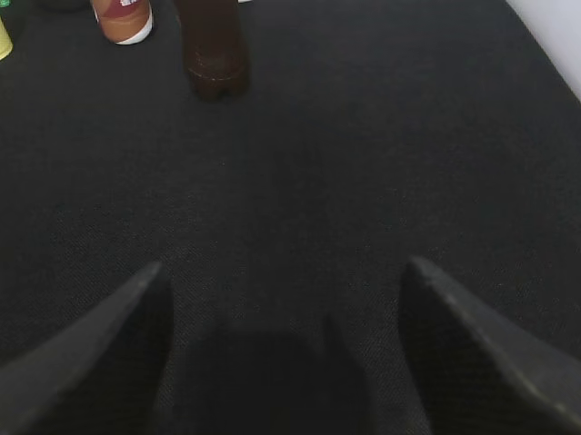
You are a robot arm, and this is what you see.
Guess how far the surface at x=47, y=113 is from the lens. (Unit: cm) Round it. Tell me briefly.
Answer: Maybe 40 cm.
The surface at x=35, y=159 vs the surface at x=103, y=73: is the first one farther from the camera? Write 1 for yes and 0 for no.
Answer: 0
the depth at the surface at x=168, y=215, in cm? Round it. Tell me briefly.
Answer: About 34 cm.
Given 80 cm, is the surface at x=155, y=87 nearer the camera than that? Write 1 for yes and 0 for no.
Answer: 1
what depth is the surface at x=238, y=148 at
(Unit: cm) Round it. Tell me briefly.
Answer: Somewhere near 38 cm.
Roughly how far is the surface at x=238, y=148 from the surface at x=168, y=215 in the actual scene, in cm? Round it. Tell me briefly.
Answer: Best guess: 8 cm.
